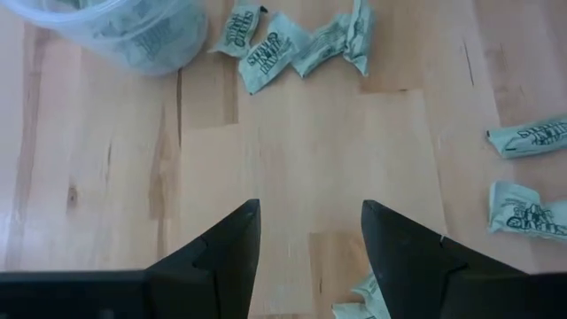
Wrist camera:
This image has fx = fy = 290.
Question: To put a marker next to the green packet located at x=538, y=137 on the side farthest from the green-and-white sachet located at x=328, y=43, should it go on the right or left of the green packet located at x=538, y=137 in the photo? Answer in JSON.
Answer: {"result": "right"}

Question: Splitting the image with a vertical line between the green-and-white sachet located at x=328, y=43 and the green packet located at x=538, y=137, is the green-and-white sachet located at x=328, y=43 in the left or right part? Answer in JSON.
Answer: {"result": "left"}

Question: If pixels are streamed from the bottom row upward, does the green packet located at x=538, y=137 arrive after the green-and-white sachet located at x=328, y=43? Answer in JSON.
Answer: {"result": "no"}

